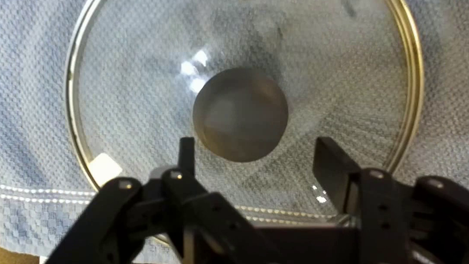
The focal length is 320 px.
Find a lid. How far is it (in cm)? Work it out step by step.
Location: (255, 60)
Endpoints: (66, 96), (421, 96)
Size in pixels = 421 - 66 = 355 px
Physical size: about 25.5 cm
Depth = focal length * physical size / size in pixels = 320 * 25.5 / 355 = 23.0 cm
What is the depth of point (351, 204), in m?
0.132
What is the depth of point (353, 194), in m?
0.129
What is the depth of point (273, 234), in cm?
9.3
